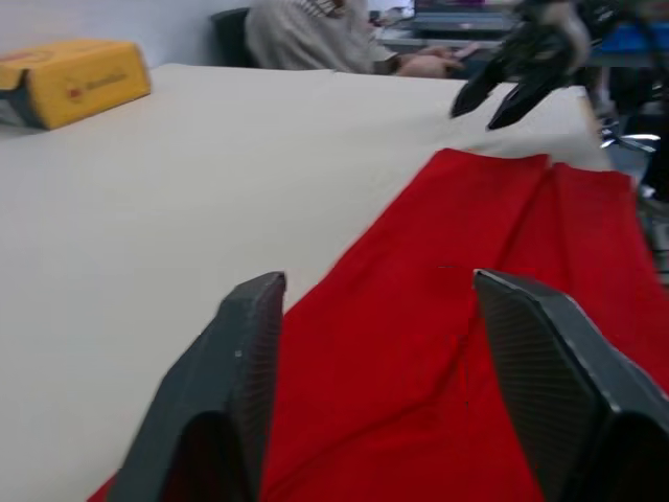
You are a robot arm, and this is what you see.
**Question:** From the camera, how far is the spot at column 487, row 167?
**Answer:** 0.376 m

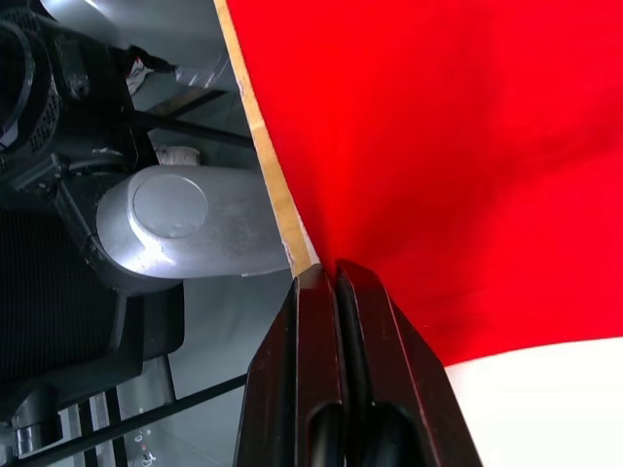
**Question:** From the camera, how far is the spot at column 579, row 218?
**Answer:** 0.104 m

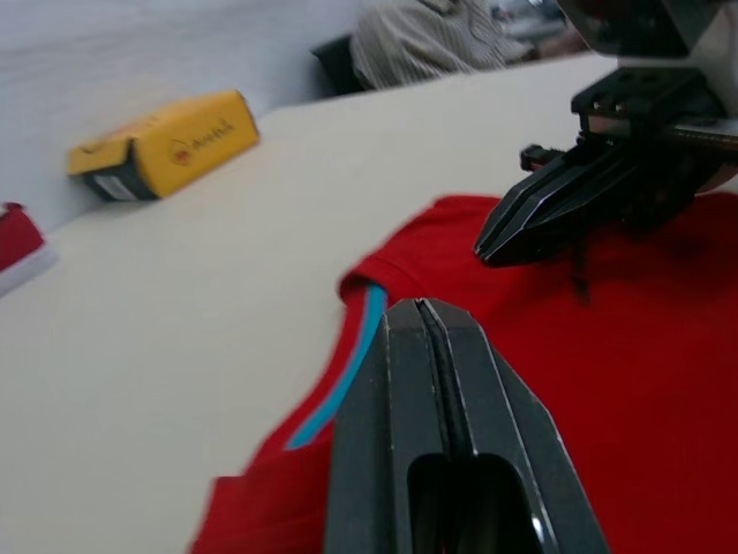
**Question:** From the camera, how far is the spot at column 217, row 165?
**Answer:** 0.592 m

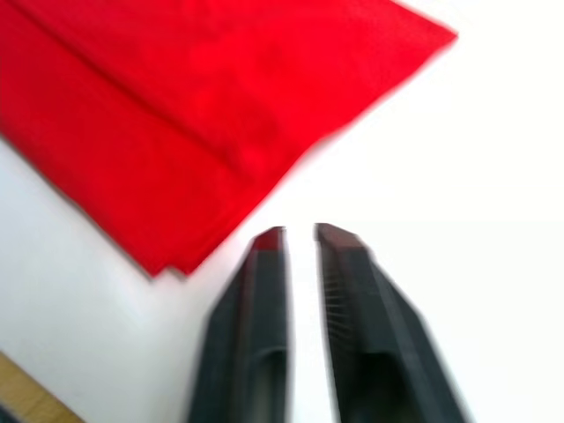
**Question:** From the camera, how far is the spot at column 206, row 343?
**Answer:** 0.062 m

